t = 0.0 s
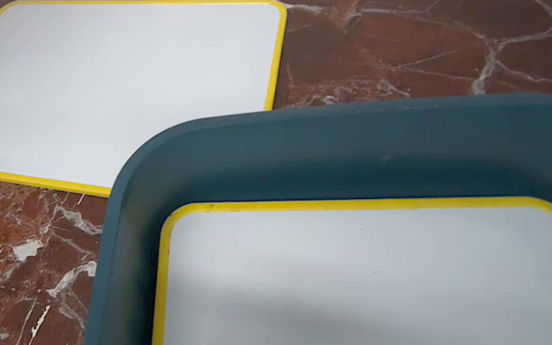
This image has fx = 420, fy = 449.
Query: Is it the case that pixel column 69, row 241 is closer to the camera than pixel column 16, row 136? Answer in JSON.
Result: {"value": true}
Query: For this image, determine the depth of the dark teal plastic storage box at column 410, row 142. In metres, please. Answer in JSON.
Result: {"value_m": 0.259}
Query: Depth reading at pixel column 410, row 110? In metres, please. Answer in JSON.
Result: {"value_m": 0.244}
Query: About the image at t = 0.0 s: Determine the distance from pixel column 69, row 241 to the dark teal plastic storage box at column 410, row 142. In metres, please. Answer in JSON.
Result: {"value_m": 0.214}
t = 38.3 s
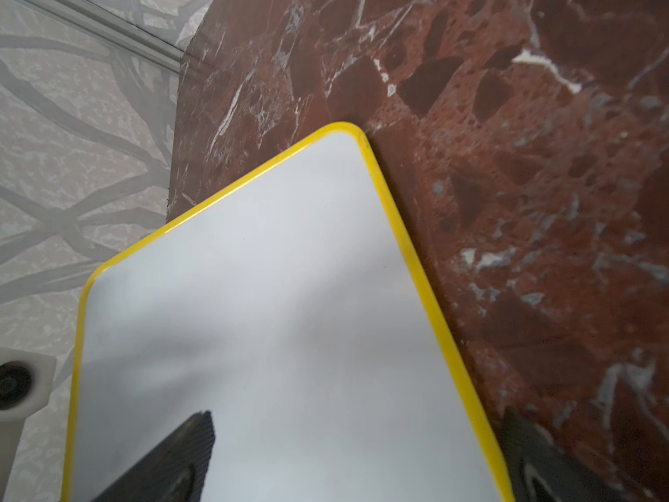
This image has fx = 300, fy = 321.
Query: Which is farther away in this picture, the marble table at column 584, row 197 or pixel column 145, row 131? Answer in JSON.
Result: {"value": "pixel column 145, row 131"}
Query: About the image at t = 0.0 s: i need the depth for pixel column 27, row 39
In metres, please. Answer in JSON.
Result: {"value_m": 0.380}
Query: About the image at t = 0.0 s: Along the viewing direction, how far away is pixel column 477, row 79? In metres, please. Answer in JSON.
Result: {"value_m": 0.360}
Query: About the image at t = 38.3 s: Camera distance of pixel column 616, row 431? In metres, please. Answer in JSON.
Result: {"value_m": 0.073}
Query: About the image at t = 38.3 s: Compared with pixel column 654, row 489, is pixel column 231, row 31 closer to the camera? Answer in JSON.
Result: {"value": false}
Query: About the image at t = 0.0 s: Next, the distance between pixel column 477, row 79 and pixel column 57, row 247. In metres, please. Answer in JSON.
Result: {"value_m": 0.317}
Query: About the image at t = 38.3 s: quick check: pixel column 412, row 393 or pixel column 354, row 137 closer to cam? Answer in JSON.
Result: {"value": "pixel column 412, row 393"}
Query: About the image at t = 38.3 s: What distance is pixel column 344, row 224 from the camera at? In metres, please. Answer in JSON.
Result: {"value_m": 0.146}
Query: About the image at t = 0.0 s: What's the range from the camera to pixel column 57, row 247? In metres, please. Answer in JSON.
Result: {"value_m": 0.261}
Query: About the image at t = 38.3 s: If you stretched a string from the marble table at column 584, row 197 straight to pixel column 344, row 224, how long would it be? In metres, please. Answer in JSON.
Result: {"value_m": 0.093}
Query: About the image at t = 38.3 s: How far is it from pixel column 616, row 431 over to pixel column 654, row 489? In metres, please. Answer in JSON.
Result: {"value_m": 0.013}
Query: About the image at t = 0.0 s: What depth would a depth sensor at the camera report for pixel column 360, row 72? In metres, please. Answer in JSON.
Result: {"value_m": 0.362}
